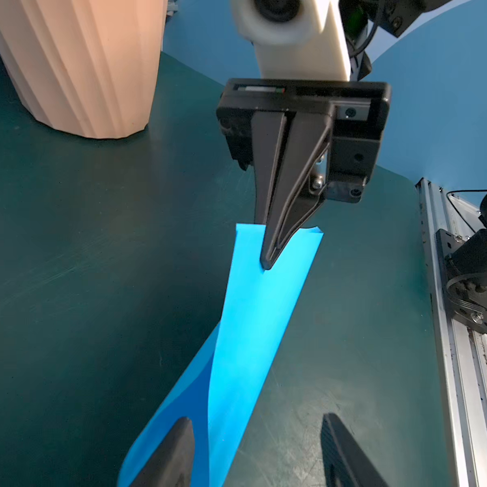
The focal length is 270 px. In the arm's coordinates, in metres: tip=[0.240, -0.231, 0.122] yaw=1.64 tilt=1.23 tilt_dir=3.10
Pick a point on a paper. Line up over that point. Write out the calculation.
Paper: pixel (224, 381)
Where the gripper would land: (235, 436)
Error right in the image: about -0.009 m
Error up in the image: about 0.017 m
Image right, in the arm's axes = (cos(yaw), sin(yaw)) = (cos(1.64), sin(1.64)) = (-0.069, 0.998)
Image up, in the arm's axes = (-sin(yaw), cos(yaw)) = (-0.998, -0.069)
Move = error right * image right + error up * image up = -0.009 * (-0.069, 0.998) + 0.017 * (-0.998, -0.069) = (-0.016, -0.010) m
Goal = tip + move = (0.240, -0.231) + (-0.016, -0.010) = (0.224, -0.241) m
Distance to move = sqrt((-0.016)^2 + (-0.010)^2) = 0.019 m
Lined up to begin with (within 0.02 m)? 0.019 < 0.02, so yes
